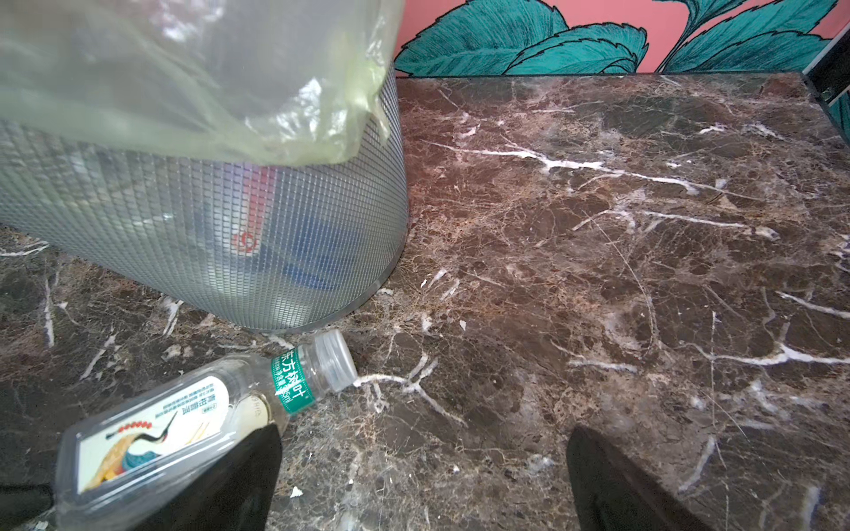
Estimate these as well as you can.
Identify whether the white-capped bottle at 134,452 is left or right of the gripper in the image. left
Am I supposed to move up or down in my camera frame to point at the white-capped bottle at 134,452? down
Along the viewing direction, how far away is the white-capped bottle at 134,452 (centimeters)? 16.6 centimetres
